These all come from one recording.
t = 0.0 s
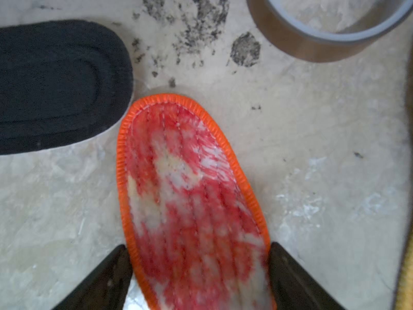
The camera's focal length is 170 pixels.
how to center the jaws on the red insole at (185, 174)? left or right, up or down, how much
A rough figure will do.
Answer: Left: 6 mm, then up: 39 mm.
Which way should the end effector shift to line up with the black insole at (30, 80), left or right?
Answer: Left.
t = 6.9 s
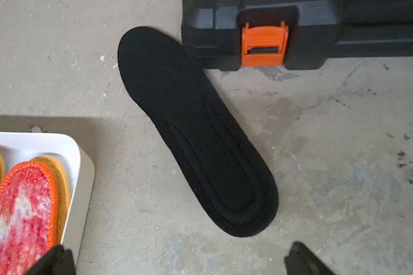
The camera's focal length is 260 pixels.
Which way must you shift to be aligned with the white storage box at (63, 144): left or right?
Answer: Left.
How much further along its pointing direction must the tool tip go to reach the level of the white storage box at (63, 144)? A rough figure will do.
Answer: About 148 mm.
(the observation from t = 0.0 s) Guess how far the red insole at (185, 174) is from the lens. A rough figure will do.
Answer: About 91 mm.
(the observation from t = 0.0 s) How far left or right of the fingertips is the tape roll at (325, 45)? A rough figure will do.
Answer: Right: 64 mm.
